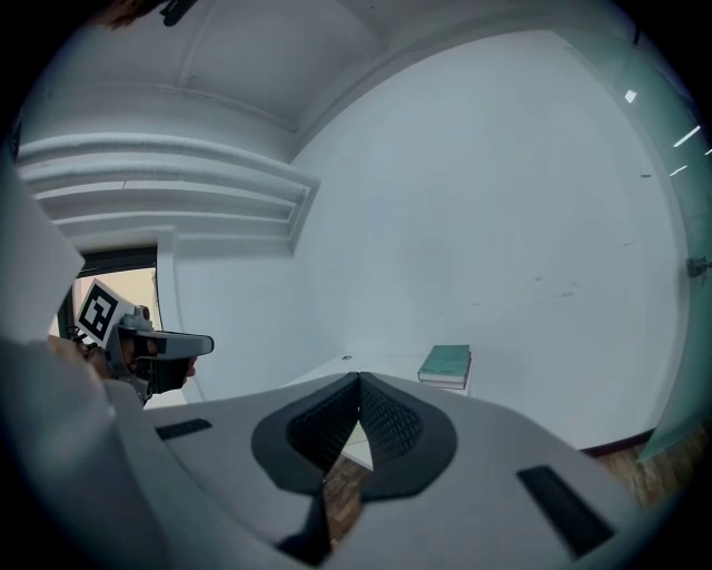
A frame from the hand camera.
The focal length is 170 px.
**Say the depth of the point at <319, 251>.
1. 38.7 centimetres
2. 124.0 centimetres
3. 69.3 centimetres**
2

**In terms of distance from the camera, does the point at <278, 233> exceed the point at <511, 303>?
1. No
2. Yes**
2

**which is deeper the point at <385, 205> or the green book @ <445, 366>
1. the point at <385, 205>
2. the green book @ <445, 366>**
1

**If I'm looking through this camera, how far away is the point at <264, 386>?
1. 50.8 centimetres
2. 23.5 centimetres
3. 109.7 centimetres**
3

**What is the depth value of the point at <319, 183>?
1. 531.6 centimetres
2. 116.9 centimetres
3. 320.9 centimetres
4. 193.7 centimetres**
2

